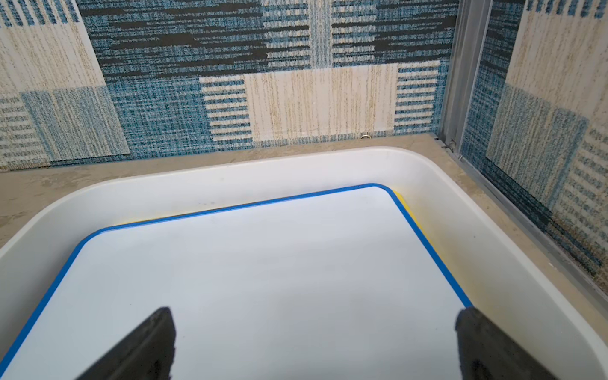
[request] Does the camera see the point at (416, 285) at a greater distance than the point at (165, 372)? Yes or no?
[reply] yes
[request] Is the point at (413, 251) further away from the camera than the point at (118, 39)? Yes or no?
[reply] no
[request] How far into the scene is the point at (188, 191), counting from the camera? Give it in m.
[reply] 0.303 metres
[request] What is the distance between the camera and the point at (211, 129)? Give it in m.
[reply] 0.499 metres
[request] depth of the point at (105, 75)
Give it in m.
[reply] 0.446 metres
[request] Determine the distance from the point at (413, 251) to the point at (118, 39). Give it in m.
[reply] 0.480 metres
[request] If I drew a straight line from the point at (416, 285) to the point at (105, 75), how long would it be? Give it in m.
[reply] 0.508 metres
